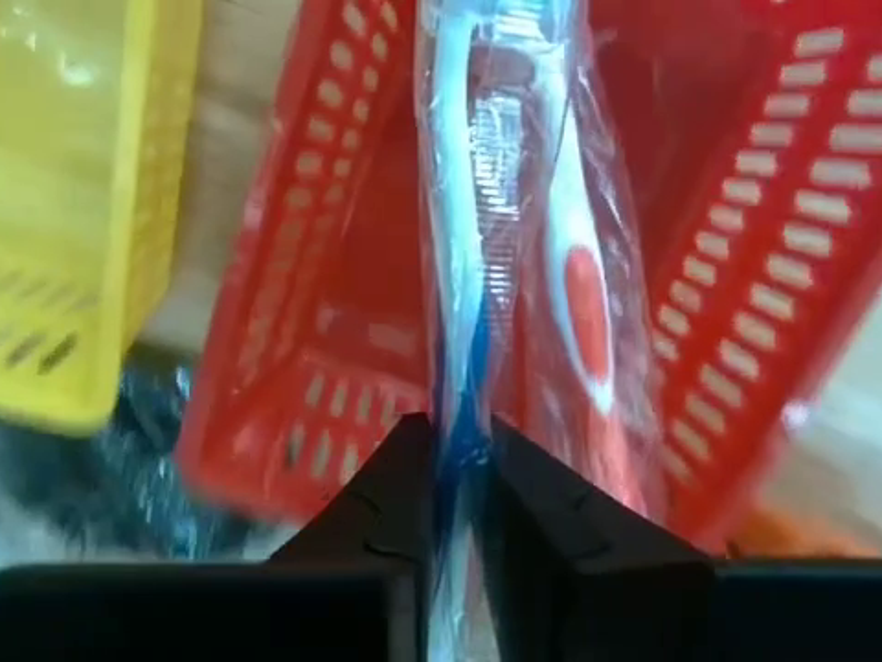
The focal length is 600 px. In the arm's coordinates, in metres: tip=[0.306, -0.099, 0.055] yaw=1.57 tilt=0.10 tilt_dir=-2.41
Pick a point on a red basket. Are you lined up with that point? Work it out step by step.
Red basket: at (798, 120)
Going straight down, the gripper lands at: (451, 335)
Offset right in the picture ≈ 0.076 m
Offset up in the picture ≈ 0.058 m
Picture right, in the arm's axes = (cos(yaw), sin(yaw)) = (cos(1.57), sin(1.57)) = (0.001, 1.000)
Picture up, in the arm's axes = (-sin(yaw), cos(yaw)) = (-1.000, 0.001)
Move = offset right × picture right + offset up × picture up = 0.076 × (0.001, 1.000) + 0.058 × (-1.000, 0.001) = (-0.058, 0.076) m
New position = tip + move = (0.306, -0.099) + (-0.058, 0.076) = (0.248, -0.023) m
Distance to move = √((-0.058)² + 0.076²) = 0.096 m
Lined up (within 0.02 m)? 0.096 ≥ 0.02, so no
